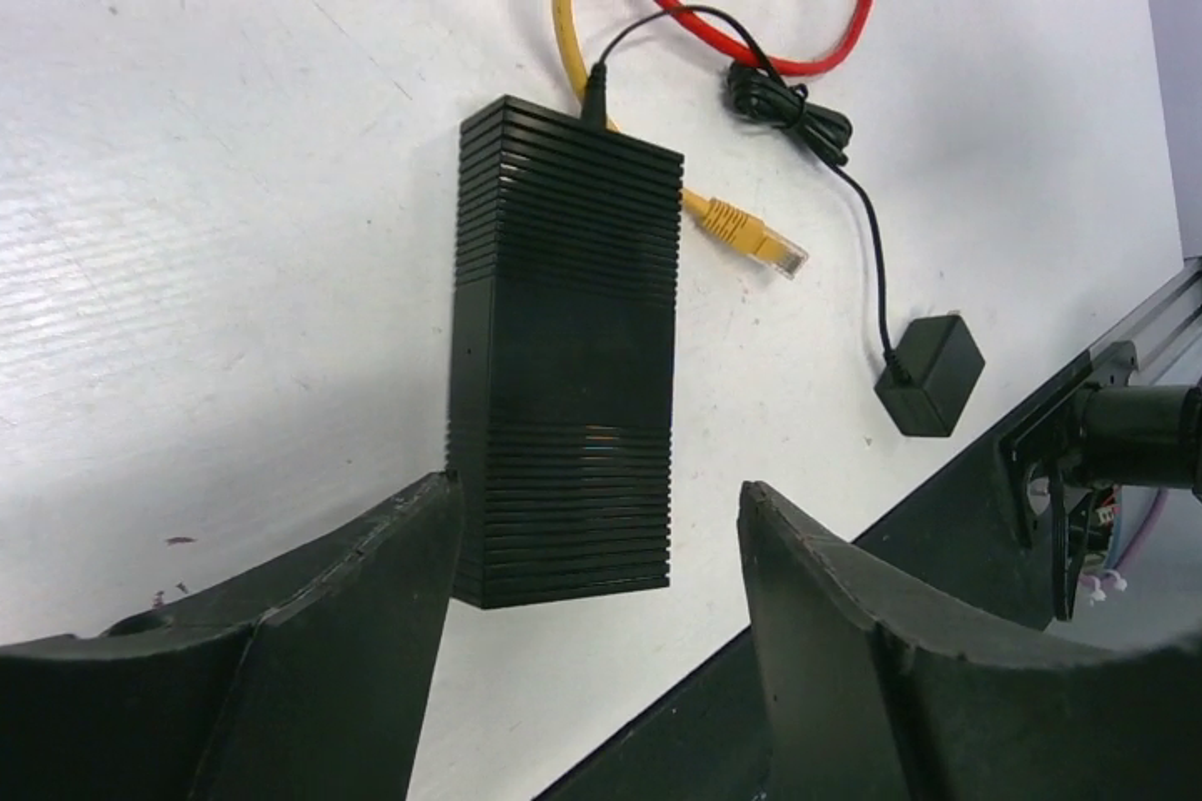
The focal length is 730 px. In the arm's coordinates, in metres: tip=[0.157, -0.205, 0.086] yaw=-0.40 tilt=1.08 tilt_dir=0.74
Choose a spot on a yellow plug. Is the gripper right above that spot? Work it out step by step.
Yellow plug: pixel (727, 221)
Where the gripper would land: (481, 479)
Error right in the image ≈ 0.103 m
Error up in the image ≈ 0.091 m
Image right, in the arm's axes = (cos(yaw), sin(yaw)) = (cos(-0.40), sin(-0.40)) = (0.921, -0.389)
Image up, in the arm's axes = (-sin(yaw), cos(yaw)) = (0.389, 0.921)
Move = error right · image right + error up · image up = 0.103 · (0.921, -0.389) + 0.091 · (0.389, 0.921) = (0.130, 0.044) m
Goal = tip + move = (0.157, -0.205) + (0.130, 0.044) = (0.287, -0.161) m
Length of the move = √(0.130² + 0.044²) = 0.137 m
Lined up (within 0.02 m)? 0.137 ≥ 0.02, so no
